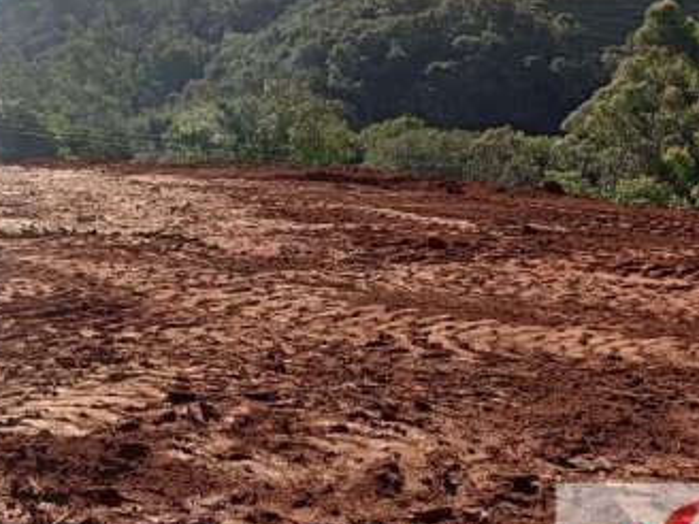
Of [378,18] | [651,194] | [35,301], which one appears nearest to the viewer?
[35,301]

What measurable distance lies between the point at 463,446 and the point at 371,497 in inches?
24.4

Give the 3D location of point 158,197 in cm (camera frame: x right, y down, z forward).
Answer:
(-272, -92, 1207)

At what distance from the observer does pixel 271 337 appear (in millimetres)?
5108

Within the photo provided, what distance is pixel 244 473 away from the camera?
3234 millimetres

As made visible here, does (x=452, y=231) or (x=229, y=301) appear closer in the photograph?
(x=229, y=301)

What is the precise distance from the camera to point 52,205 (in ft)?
35.3

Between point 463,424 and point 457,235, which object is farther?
point 457,235

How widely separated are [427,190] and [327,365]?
33.1ft

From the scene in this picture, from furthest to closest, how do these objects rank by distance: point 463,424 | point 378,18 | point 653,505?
point 378,18 > point 463,424 > point 653,505

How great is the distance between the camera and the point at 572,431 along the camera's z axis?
12.5ft

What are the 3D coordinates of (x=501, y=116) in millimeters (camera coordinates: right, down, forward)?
(10378, -10154, 61244)

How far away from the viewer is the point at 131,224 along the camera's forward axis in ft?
30.7

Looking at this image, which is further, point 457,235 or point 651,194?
point 651,194

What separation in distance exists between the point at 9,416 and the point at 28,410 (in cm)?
10

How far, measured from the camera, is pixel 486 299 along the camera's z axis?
21.0 ft

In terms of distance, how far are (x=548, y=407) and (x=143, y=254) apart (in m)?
4.53

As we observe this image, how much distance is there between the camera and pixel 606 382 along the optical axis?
4530 millimetres

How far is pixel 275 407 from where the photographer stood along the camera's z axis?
12.9 ft

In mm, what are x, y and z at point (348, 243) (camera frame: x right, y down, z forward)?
(-26, -184, 8631)

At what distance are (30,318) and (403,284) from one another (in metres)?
2.89

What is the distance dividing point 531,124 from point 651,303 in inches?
2210

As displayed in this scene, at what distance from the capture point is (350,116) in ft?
200
